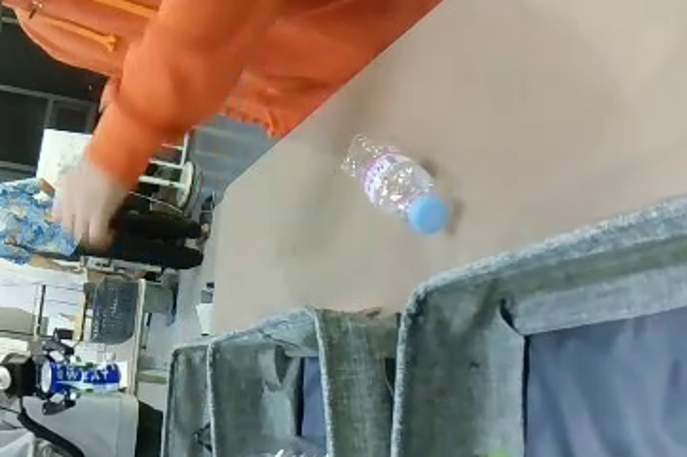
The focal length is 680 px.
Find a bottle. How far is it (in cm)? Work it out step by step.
Location: (399, 186)
Edge pixels: (381, 209), (414, 161)
Span in pixels = √((414 - 381)² + (209 - 161)²) = 58 px
Actual span ≈ 5.3 cm
Distance = focal length · actual span / span in pixels = 680 · 5.3 / 58 = 62.1 cm
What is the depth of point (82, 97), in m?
5.95
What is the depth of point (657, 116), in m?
0.38
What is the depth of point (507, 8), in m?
0.53
